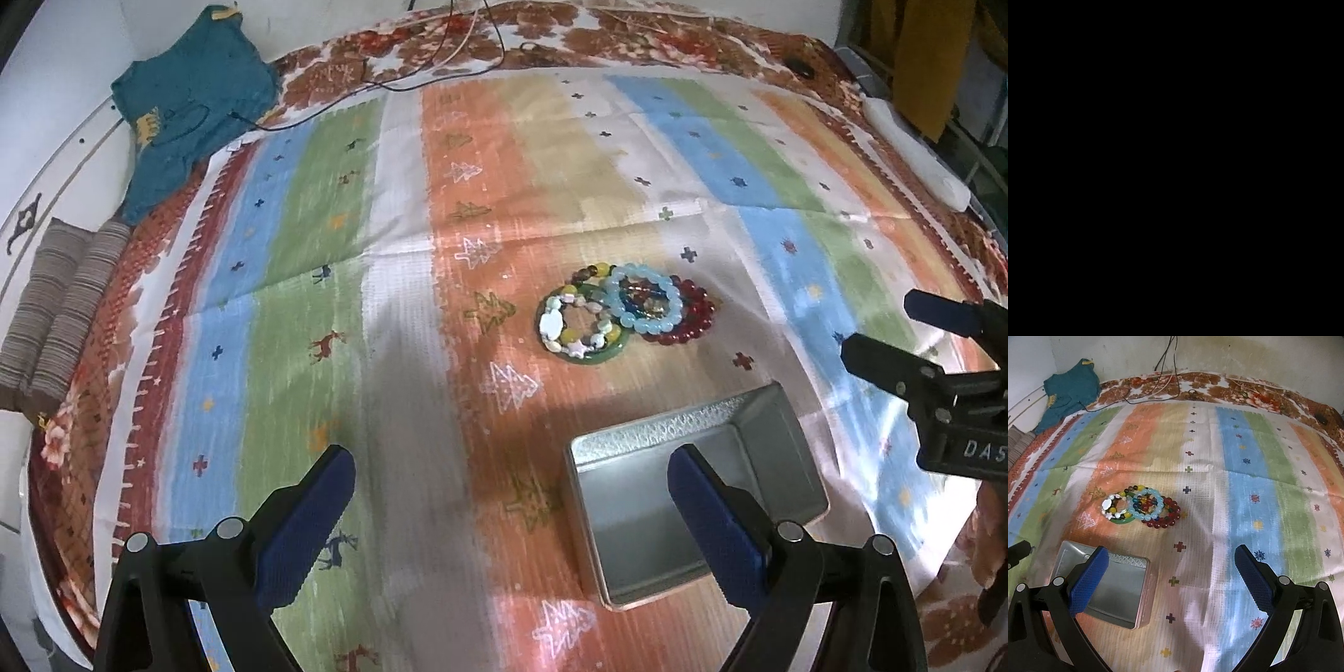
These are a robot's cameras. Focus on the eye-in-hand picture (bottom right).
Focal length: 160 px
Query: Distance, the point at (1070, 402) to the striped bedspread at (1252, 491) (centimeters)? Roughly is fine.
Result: 96 cm
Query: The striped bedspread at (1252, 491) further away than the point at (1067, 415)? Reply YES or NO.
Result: NO
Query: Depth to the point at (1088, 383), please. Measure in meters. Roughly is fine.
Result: 0.66 m
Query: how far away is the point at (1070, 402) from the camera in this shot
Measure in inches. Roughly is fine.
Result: 24 in
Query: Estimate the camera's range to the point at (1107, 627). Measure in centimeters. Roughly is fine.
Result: 17 cm
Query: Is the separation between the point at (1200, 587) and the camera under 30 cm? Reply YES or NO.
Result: YES
